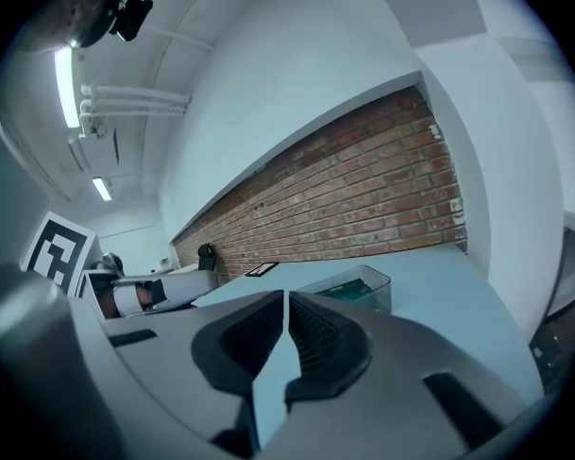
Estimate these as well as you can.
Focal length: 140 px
Find the distance between the brick wall at pixel (364, 192) and the camera. Use millimeters. 588 mm
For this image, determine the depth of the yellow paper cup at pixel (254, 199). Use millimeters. I'd need a view that shows the yellow paper cup, and this one doesn't.
